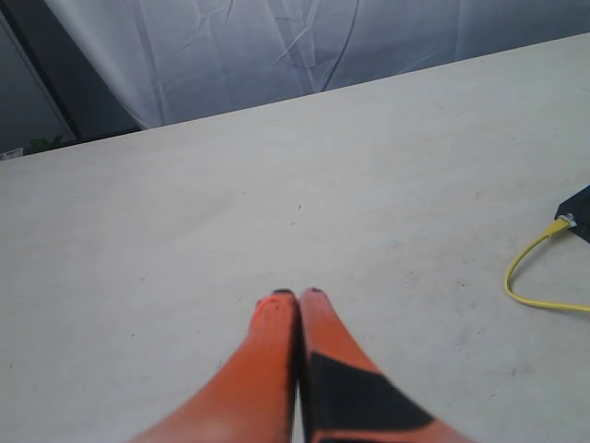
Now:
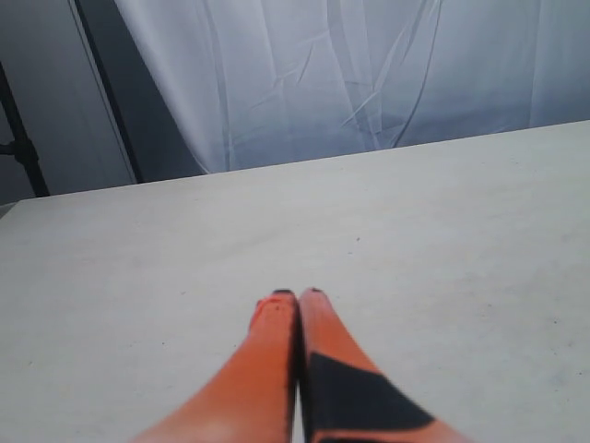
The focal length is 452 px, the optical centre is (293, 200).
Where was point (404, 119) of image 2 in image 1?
[337, 52]
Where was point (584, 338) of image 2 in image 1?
[485, 298]
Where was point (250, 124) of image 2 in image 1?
[179, 68]
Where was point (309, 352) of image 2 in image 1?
on the gripper
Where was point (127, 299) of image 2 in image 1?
[89, 290]
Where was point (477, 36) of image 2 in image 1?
out of view
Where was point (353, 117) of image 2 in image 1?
[286, 53]
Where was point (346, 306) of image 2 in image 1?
[293, 283]
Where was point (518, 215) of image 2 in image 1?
[439, 172]
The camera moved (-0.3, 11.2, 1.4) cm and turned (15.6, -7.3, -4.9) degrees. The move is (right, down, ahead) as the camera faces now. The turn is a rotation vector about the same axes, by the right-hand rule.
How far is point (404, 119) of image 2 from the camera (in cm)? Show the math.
In image 1: (337, 52)
Lens distortion: small
Without the rotation = (337, 52) rotated by (-15.6, 7.3, 4.9) degrees = (400, 185)
Disparity in y = 185 − 119 = 66 px
Pixels from centre = 185 − 200 = -15 px
Depth = (focal length × move down − pixels from centre × move ahead) / disparity = (452 × 11.2 − (-15) × 1.4) / 66 = (5062.4 − (-21)) / 66 = 5083.4 / 66 = 77.0 cm
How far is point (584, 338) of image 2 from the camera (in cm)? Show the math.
In image 1: (485, 298)
Lens distortion: small
Without the rotation = (485, 298) rotated by (-15.6, 7.3, 4.9) degrees = (568, 474)
Disparity in y = 474 − 338 = 136 px
Pixels from centre = 474 − 200 = 274 px
Depth = (focal length × move down − pixels from centre × move ahead) / disparity = (452 × 11.2 − 274 × 1.4) / 136 = (5062.4 − 383.6) / 136 = 4678.8 / 136 = 34.4 cm
